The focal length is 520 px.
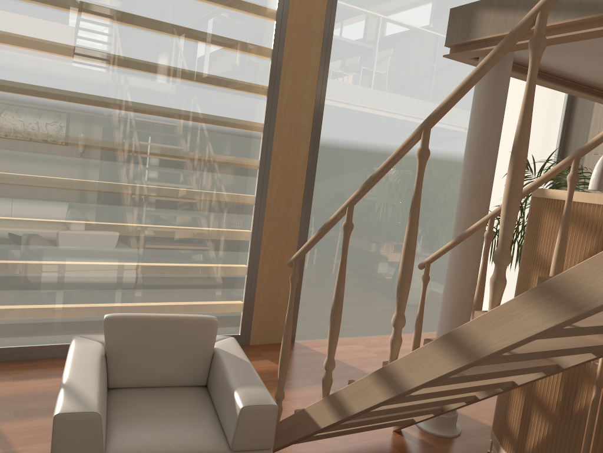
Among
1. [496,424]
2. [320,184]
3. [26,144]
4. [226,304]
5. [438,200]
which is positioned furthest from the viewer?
[438,200]

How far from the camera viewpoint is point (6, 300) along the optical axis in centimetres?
361

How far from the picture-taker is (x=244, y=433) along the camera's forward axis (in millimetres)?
2198

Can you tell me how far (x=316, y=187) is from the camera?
4715 millimetres

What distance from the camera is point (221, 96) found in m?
4.14

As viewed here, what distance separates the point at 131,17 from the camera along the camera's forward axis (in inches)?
147

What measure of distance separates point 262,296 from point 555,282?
3.37 m

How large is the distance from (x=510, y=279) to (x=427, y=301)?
1312 mm

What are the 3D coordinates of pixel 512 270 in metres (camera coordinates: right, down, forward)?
(2.51, 0.52, 6.22)

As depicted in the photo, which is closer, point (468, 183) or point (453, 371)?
point (453, 371)

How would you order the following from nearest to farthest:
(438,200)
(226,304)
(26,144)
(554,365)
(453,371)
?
(453,371) < (554,365) < (26,144) < (226,304) < (438,200)

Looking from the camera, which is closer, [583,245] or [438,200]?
[583,245]

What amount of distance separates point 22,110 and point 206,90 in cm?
130

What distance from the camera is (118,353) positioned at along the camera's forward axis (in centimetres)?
260

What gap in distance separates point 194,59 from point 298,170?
126 cm

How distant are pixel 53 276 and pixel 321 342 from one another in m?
2.41

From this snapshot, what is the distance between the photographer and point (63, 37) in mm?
3543

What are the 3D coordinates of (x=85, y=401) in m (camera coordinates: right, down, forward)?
(-0.85, 0.69, 2.05)

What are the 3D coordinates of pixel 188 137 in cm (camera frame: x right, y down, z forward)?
(-88, -69, 406)

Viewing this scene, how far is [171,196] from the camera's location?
4067mm

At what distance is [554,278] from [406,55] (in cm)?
397

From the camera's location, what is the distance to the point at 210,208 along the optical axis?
4.24 metres

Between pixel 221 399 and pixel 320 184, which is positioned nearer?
pixel 221 399
